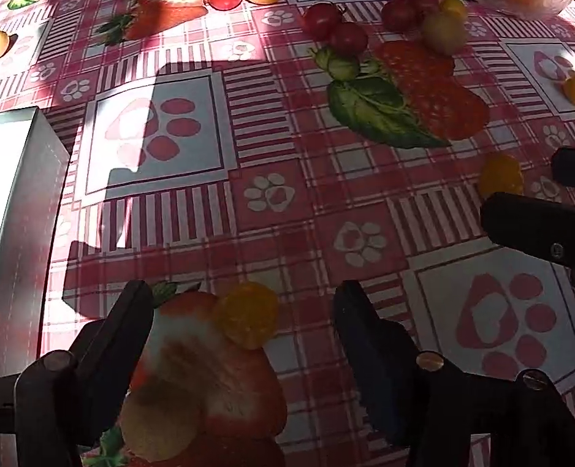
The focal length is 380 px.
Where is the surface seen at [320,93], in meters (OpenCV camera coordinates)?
(0.017, -0.066, 0.171)

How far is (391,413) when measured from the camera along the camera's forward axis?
0.230ft

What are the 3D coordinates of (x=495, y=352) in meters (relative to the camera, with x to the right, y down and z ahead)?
(0.076, 0.045, 0.119)

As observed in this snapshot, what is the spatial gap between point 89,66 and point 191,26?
2.66 inches

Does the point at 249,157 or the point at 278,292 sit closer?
the point at 278,292

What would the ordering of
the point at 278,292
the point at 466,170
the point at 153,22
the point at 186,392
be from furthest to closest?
the point at 153,22 > the point at 466,170 > the point at 278,292 > the point at 186,392

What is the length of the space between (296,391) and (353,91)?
13.4 cm

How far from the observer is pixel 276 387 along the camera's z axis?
0.117 m

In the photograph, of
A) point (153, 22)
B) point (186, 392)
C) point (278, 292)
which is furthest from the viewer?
point (153, 22)

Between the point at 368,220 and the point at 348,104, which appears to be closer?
the point at 368,220

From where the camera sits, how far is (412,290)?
0.130m

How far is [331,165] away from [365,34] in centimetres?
8.1

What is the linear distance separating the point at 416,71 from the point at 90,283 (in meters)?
0.184

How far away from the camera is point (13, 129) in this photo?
0.130 meters

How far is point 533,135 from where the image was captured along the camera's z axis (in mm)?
160

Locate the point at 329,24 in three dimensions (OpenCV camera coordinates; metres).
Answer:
(0.025, -0.108, 0.175)

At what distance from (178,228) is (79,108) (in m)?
0.099

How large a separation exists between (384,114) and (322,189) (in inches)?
2.00

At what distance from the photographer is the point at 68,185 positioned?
0.152m

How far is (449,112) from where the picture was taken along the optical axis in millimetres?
166

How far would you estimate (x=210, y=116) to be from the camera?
16.6 centimetres

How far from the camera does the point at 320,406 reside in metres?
0.114
